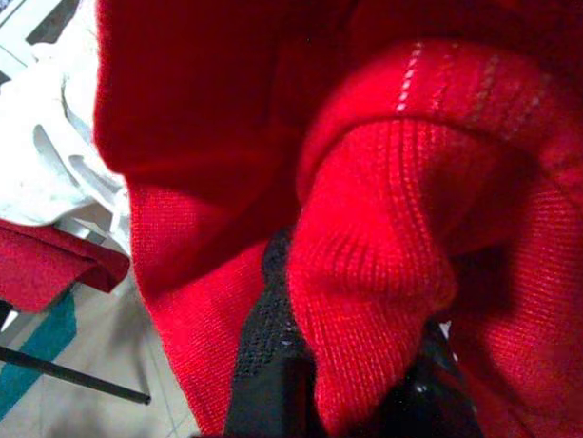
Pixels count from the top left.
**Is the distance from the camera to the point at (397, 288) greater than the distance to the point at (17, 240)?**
no

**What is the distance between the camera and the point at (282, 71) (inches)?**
3.0 inches

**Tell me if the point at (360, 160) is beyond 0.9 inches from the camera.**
yes

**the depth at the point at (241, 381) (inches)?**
2.3 inches

